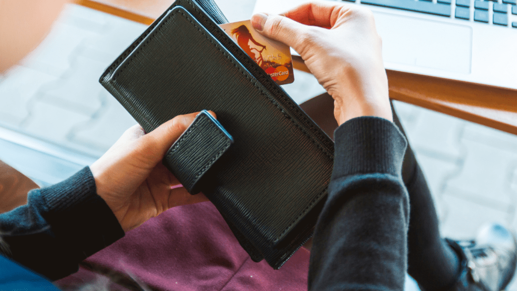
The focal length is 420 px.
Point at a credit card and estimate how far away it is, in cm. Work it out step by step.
Location: (262, 50)
Opposite edges: (224, 23), (294, 77)
Span in pixels = sqrt((294 - 224)**2 + (77 - 23)**2) = 88 px
True span ~ 7.5 cm
Distance = focal length * true span / span in pixels = 420 * 7.5 / 88 = 35.8 cm
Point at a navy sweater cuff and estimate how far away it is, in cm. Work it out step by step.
Location: (81, 215)
Opposite edges: (61, 182), (101, 248)
Span in pixels = sqrt((101 - 61)**2 + (248 - 182)**2) = 77 px
True span ~ 6.2 cm
Distance = focal length * true span / span in pixels = 420 * 6.2 / 77 = 33.8 cm
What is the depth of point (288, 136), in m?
0.311
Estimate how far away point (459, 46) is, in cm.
37.6
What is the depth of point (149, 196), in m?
0.402
